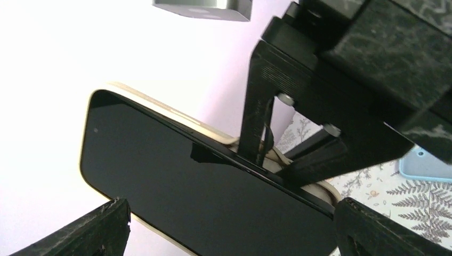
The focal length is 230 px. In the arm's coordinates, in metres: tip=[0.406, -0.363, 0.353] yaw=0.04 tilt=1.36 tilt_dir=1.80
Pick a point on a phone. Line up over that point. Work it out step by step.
Phone: at (218, 205)
Where the gripper would land: (279, 237)
Offset right in the image ≈ -0.021 m
Offset up in the image ≈ 0.016 m
Image right, in the arm's axes = (cos(yaw), sin(yaw)) = (cos(0.04), sin(0.04)) = (0.999, 0.040)
Image up, in the arm's axes = (-sin(yaw), cos(yaw)) = (-0.040, 0.999)
Move = offset right * image right + offset up * image up = -0.021 * (0.999, 0.040) + 0.016 * (-0.040, 0.999) = (-0.022, 0.015) m
Target = tip + move = (0.406, -0.363) + (-0.022, 0.015) = (0.384, -0.348) m
Distance to move = sqrt((-0.022)^2 + 0.015^2) = 0.027 m
Lined up to begin with (within 0.02 m)? 0.027 >= 0.02, so no
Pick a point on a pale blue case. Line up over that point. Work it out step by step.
Pale blue case: at (421, 167)
Where the gripper would land: (279, 237)
Offset right in the image ≈ 0.084 m
Offset up in the image ≈ 0.174 m
Image right, in the arm's axes = (cos(yaw), sin(yaw)) = (cos(0.04), sin(0.04)) = (0.999, 0.040)
Image up, in the arm's axes = (-sin(yaw), cos(yaw)) = (-0.040, 0.999)
Move = offset right * image right + offset up * image up = 0.084 * (0.999, 0.040) + 0.174 * (-0.040, 0.999) = (0.077, 0.177) m
Target = tip + move = (0.406, -0.363) + (0.077, 0.177) = (0.483, -0.186) m
Distance to move = sqrt(0.077^2 + 0.177^2) = 0.193 m
Lined up to begin with (within 0.02 m)? 0.193 >= 0.02, so no
